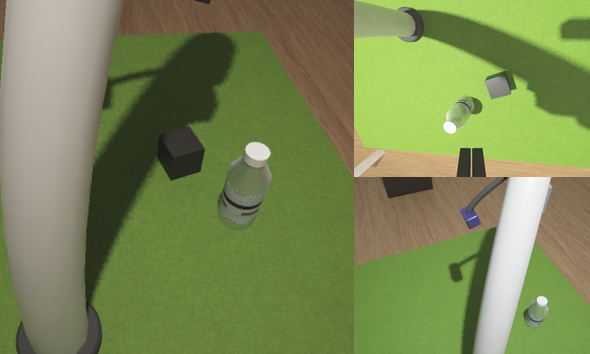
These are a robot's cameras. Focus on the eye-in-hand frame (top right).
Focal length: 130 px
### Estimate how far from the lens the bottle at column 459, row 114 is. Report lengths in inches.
12.5 inches

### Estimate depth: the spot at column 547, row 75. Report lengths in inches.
13.2 inches

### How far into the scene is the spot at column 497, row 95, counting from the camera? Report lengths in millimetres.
331 millimetres

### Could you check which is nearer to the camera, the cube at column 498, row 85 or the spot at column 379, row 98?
the cube at column 498, row 85

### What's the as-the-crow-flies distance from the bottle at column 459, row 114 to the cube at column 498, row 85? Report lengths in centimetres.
11.7 centimetres

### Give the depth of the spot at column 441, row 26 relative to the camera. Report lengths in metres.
0.364 metres

